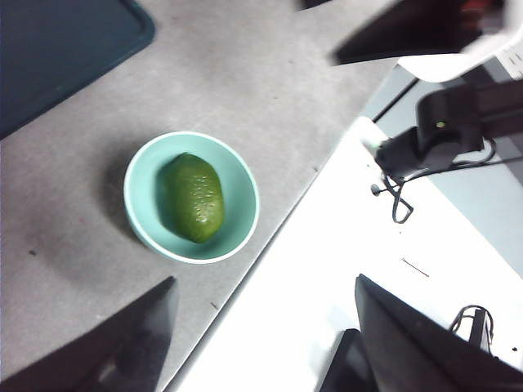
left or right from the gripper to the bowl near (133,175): left
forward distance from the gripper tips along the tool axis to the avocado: 20.0 centimeters
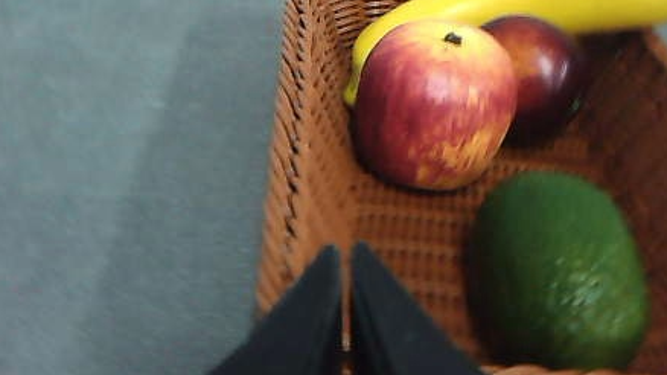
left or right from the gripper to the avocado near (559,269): right
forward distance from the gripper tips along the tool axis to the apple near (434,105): 15.7 centimeters
